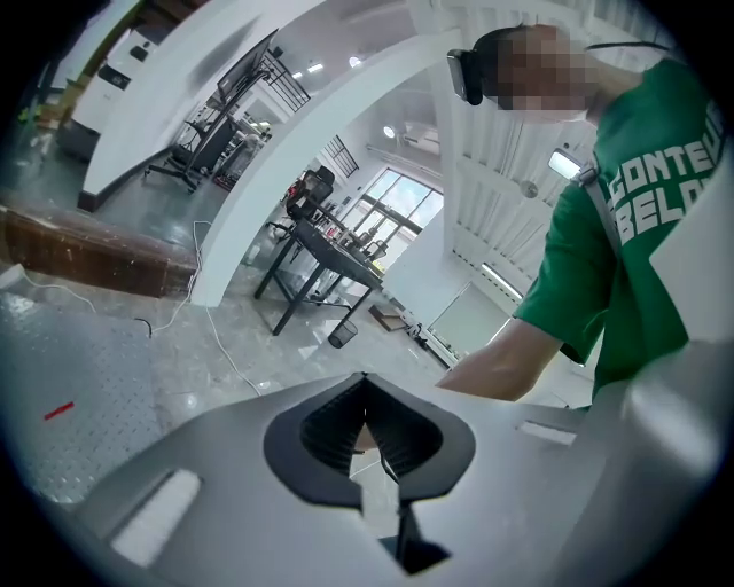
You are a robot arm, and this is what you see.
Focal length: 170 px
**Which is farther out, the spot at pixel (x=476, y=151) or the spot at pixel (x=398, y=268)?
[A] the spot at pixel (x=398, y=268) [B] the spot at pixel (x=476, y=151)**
A

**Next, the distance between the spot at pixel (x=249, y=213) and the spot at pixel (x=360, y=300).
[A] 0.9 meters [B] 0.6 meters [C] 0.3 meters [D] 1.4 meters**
D

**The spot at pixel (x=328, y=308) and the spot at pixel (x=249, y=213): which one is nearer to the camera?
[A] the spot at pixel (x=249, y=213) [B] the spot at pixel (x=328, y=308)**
A

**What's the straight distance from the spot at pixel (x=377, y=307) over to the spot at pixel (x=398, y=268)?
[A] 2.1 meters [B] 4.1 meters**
A

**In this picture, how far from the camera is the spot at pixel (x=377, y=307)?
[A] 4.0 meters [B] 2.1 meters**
A

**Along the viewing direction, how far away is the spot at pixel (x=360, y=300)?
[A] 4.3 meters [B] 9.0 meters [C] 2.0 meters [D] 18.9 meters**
C

